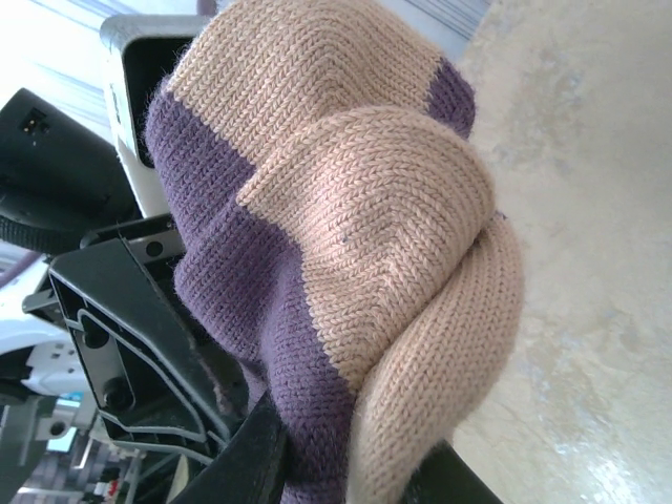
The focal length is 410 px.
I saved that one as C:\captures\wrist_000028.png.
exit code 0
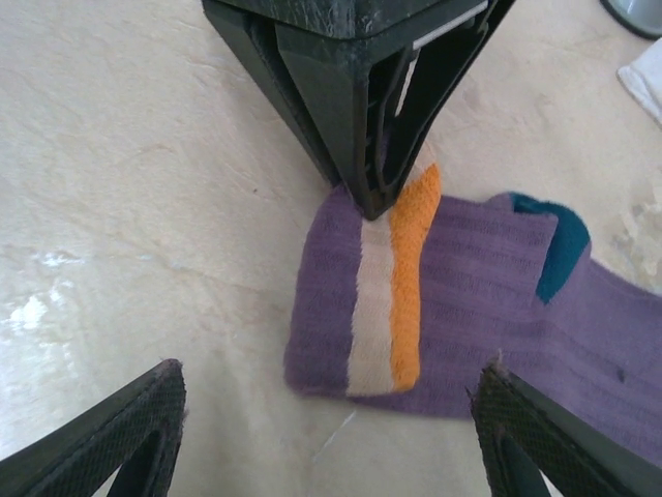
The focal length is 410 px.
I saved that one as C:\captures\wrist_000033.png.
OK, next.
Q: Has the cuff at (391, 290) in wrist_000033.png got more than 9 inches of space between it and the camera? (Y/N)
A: N
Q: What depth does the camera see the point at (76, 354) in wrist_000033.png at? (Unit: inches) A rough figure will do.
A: 5
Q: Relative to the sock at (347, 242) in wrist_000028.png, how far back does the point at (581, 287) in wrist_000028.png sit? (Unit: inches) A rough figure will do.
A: 8
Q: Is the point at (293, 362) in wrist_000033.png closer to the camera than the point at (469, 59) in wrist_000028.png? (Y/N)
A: Y
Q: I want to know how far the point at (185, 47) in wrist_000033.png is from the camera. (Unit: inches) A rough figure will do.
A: 7
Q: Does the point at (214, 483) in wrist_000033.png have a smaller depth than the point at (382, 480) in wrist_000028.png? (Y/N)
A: N
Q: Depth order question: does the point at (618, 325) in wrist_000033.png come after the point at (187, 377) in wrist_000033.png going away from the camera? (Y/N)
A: Y
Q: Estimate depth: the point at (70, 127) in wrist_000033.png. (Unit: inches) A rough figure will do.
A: 6
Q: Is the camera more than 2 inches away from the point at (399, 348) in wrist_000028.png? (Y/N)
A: Y
